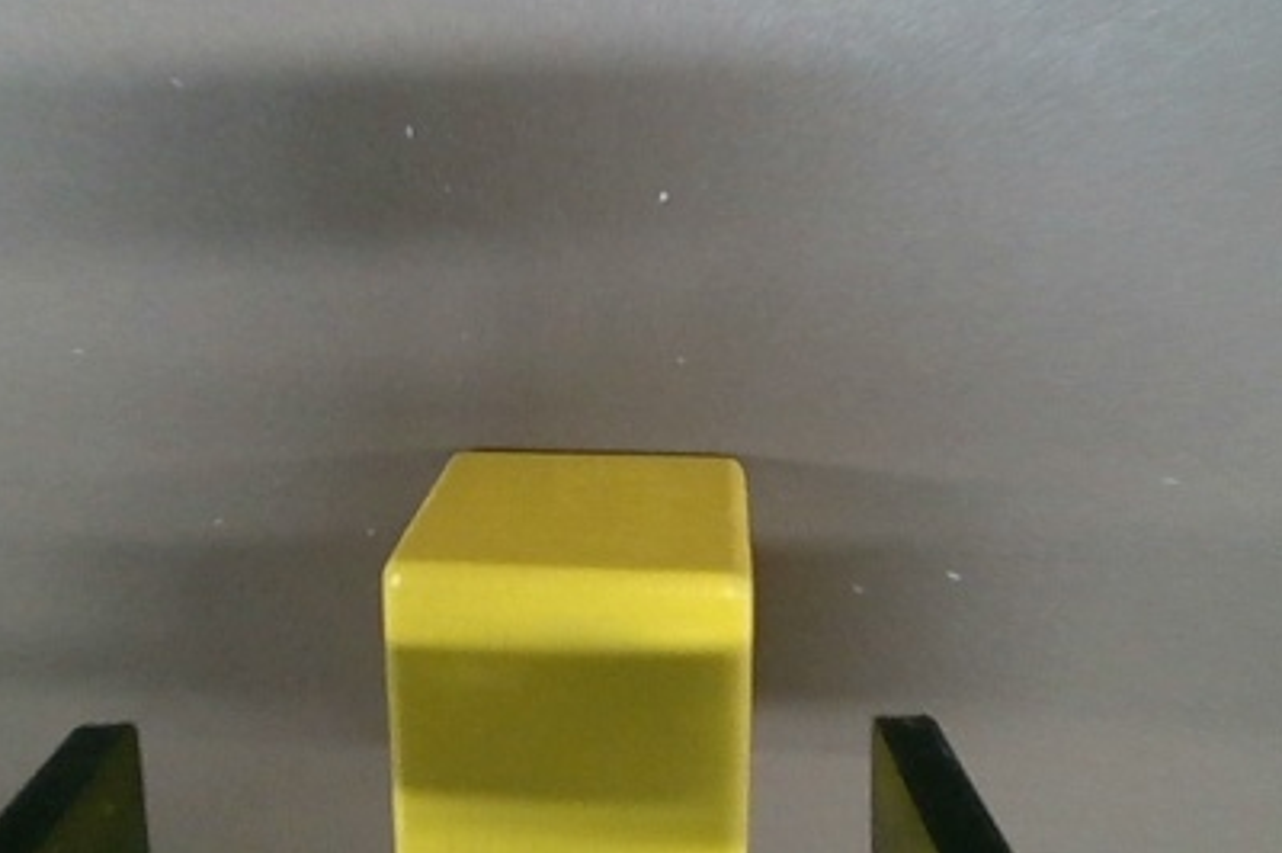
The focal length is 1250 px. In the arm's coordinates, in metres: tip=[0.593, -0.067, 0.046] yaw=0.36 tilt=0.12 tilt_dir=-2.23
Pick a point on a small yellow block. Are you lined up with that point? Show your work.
Small yellow block: pixel (565, 588)
Spot straight below the gripper: (524, 696)
Offset right in the image ≈ 0.006 m
Offset up in the image ≈ 0.016 m
Image right, in the arm's axes = (cos(yaw), sin(yaw)) = (cos(0.36), sin(0.36)) = (0.936, 0.352)
Image up, in the arm's axes = (-sin(yaw), cos(yaw)) = (-0.352, 0.936)
Move = offset right × image right + offset up × image up = 0.006 × (0.936, 0.352) + 0.016 × (-0.352, 0.936) = (0.000, 0.017) m
New position = tip + move = (0.593, -0.067) + (0.000, 0.017) = (0.593, -0.050) m
Distance to move = √(0.000² + 0.017²) = 0.017 m
Lined up (within 0.02 m)? 0.017 < 0.02, so yes
